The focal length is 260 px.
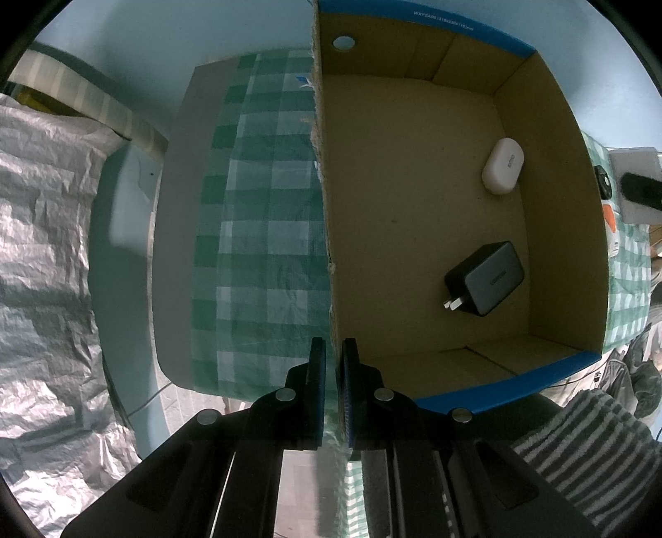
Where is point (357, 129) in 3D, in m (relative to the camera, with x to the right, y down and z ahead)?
(0.027, -0.146, 0.216)

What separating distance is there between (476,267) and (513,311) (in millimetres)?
95

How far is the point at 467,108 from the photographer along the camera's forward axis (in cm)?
21.4

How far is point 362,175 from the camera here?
8.53 inches

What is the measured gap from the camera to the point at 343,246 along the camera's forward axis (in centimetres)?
21.7

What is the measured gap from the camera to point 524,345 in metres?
0.187

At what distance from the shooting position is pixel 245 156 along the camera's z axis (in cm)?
21.6

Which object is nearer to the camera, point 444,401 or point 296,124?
point 444,401

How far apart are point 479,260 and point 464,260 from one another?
0.089ft

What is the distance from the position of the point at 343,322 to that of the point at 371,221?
92 millimetres

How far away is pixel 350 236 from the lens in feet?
0.713

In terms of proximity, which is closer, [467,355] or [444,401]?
[444,401]

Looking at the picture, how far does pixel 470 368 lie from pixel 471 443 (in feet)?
0.430

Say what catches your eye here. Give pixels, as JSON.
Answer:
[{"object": "box wall", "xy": [332, 232]}]

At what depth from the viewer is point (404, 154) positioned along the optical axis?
21.7 centimetres

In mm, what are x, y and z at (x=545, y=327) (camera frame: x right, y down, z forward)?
(226, 51, 191)

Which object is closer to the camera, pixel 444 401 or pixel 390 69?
pixel 444 401

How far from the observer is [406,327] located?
0.218 m
